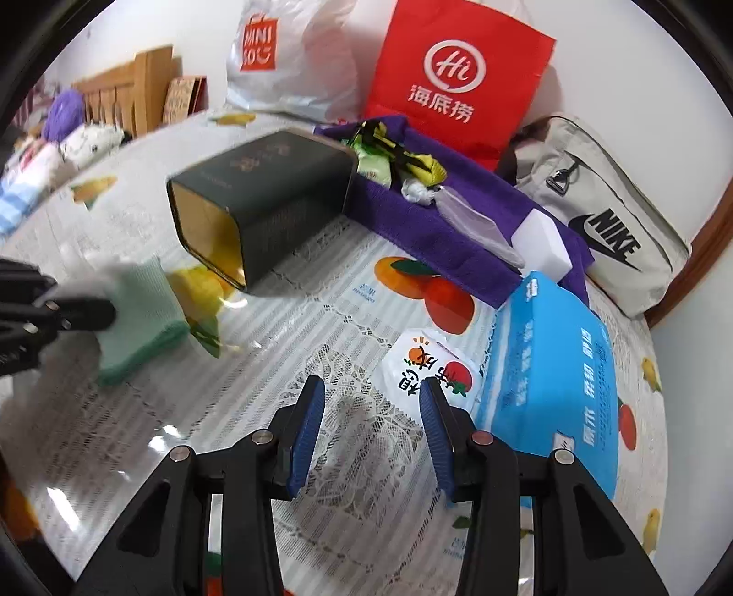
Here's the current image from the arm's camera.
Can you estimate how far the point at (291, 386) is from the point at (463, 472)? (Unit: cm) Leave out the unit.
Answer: 10.2
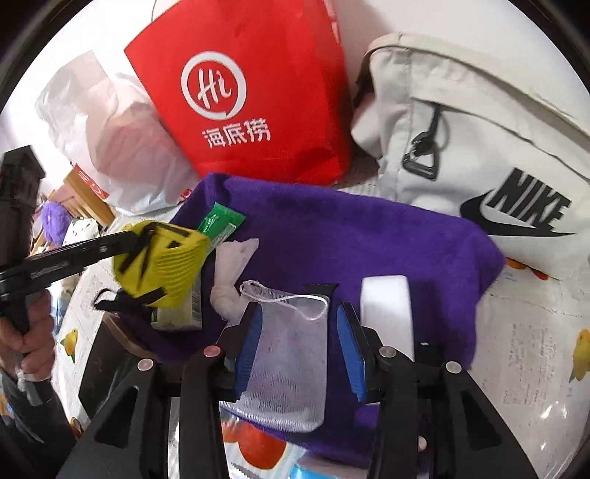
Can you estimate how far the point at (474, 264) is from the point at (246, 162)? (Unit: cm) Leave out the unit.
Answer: 26.7
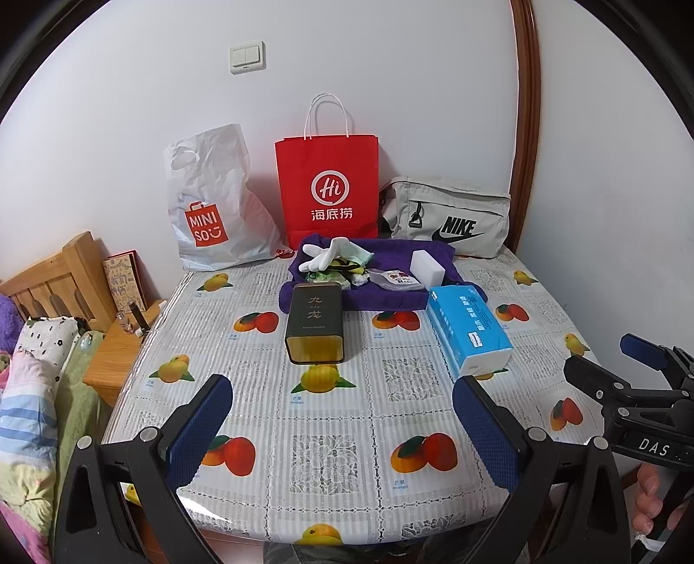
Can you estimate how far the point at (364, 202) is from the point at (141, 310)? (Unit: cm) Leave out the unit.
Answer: 81.4
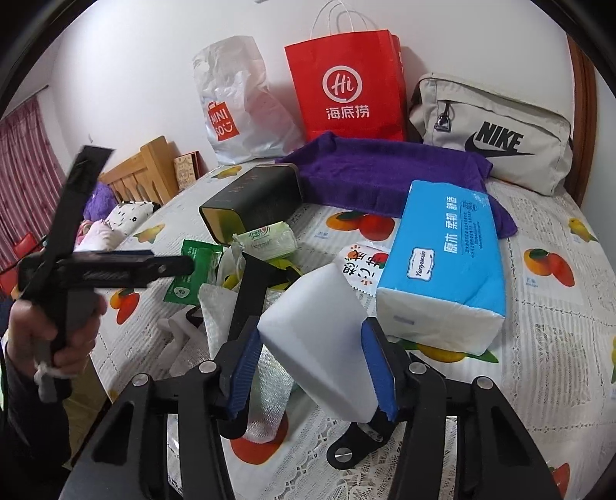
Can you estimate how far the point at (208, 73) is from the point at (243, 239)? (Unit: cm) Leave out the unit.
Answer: 46.8
